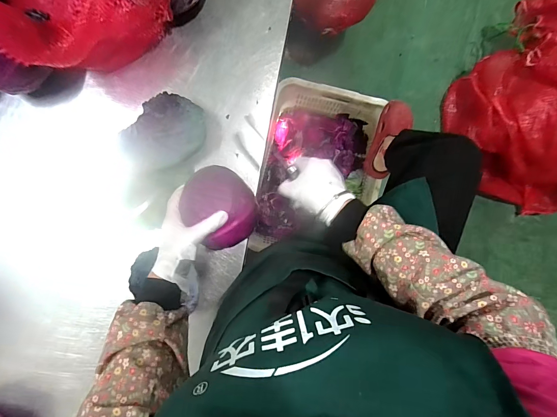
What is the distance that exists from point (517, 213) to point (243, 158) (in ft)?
4.594

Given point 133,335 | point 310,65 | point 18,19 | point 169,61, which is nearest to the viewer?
point 133,335

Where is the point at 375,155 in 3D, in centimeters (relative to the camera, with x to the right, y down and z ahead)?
(32.5, -17.9, 105.4)

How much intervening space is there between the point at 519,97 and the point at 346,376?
134.9 cm

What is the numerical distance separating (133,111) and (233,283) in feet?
1.262

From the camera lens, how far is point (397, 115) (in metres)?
1.048

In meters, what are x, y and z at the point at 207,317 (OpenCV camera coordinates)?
(-0.134, 0.207, 0.594)

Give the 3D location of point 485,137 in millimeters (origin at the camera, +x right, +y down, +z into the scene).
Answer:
(829, -286, 1254)

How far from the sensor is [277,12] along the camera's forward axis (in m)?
0.608

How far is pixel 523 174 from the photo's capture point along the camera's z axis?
4.409ft

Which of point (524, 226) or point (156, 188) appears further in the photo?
point (524, 226)

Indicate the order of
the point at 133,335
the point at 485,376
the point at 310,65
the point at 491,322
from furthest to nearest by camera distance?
1. the point at 310,65
2. the point at 133,335
3. the point at 491,322
4. the point at 485,376

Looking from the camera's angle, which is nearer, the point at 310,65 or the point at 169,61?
the point at 169,61

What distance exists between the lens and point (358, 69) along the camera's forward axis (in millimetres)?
1328

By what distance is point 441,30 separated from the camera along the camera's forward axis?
140.9 cm

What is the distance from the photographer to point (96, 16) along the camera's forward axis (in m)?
0.454

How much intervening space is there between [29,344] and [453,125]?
156.9 cm

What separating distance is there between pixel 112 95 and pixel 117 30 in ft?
0.442

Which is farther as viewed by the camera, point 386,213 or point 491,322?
point 386,213

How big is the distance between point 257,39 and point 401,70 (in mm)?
1033

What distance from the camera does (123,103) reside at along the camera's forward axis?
23.84 inches

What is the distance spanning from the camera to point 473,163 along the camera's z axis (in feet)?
1.880

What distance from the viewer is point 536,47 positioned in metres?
1.092
